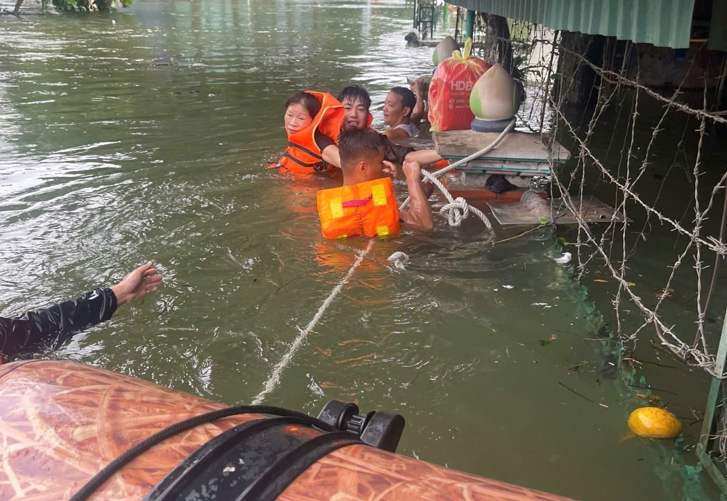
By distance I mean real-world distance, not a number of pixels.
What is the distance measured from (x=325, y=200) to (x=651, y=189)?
10.9ft

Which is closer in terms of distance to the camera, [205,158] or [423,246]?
[423,246]

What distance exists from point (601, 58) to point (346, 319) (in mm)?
8194

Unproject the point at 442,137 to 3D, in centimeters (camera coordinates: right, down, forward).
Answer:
(65, -93, 516)

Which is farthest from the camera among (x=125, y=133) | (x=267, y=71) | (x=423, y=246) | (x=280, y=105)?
(x=267, y=71)

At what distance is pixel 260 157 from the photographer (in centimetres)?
693

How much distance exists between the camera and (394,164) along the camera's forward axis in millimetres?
6172

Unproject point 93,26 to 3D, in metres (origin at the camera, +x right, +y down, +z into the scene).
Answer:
(-9.12, -7.57, 21.22)

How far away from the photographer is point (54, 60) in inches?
537

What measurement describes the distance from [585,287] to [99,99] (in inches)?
338

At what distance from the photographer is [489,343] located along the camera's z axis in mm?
3346

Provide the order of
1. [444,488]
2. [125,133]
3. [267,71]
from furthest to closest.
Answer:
[267,71] → [125,133] → [444,488]

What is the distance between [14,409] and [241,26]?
81.2 ft

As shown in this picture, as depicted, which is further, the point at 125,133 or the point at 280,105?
the point at 280,105

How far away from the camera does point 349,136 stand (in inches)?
183

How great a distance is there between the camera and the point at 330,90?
1126cm

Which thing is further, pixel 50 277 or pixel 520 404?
pixel 50 277

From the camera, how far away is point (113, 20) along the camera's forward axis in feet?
77.7

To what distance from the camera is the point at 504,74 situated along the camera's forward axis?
4.88 meters

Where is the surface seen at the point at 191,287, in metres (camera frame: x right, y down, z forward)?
(-1.09, 0.23, 3.98)

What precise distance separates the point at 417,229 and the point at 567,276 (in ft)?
4.03

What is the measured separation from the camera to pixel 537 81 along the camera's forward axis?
7.44 metres

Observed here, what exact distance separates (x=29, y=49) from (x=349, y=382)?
1559 centimetres
